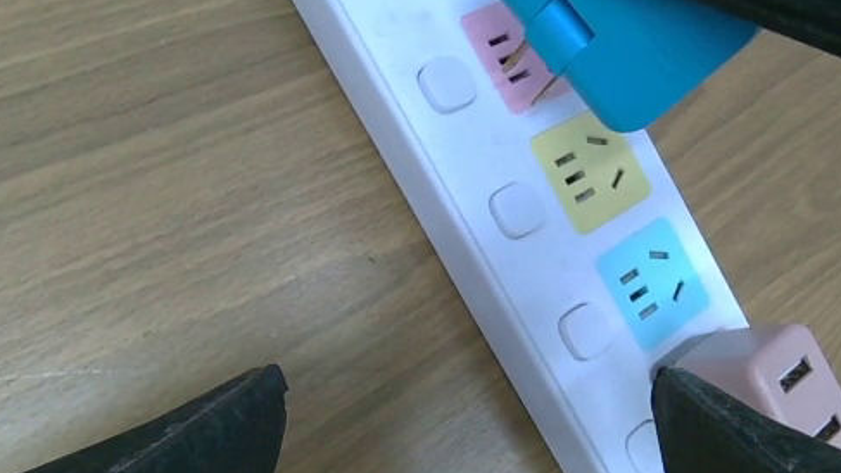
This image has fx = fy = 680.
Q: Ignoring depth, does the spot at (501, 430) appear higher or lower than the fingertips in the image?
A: In the image, the spot at (501, 430) appears lower than the fingertips.
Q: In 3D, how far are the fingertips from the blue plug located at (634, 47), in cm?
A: Straight-line range from the fingertips to the blue plug located at (634, 47): 8.6 cm.
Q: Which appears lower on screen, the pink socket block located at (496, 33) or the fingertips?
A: The fingertips are lower in the 2D image.
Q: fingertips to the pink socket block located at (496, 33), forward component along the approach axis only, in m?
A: The approach-axis offset between the TCP and the pink socket block located at (496, 33) is 0.112 m.
